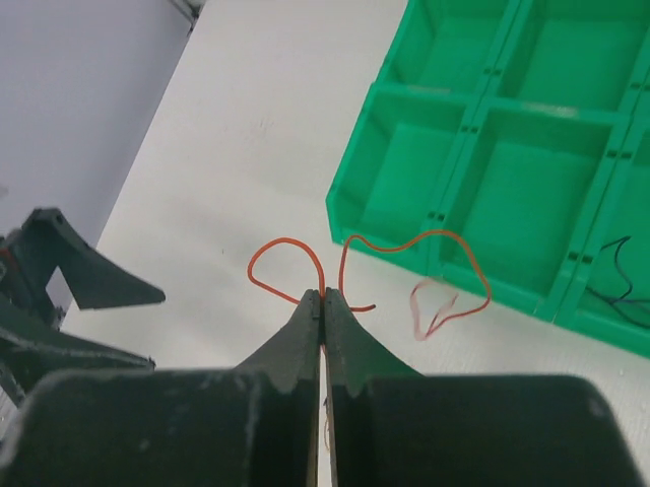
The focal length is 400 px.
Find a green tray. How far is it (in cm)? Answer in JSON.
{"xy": [522, 198], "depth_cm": 41.1}
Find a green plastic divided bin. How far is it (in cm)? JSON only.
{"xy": [407, 139], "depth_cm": 48.5}
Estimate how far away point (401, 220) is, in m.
0.466
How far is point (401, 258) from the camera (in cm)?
42.3
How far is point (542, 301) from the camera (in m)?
0.348
